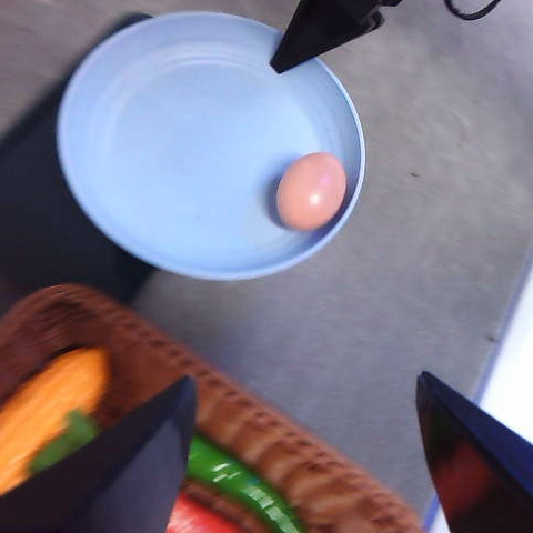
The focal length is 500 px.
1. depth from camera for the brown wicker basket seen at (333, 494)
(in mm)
About 324 millimetres
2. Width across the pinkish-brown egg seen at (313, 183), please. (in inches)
About 1.8 inches
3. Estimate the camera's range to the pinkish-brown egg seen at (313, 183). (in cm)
About 32.8 centimetres
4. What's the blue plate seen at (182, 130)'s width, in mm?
About 201 millimetres
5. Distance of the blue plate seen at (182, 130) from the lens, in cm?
About 36.5 centimetres
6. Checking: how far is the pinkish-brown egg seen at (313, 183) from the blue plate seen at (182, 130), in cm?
About 11.0 centimetres
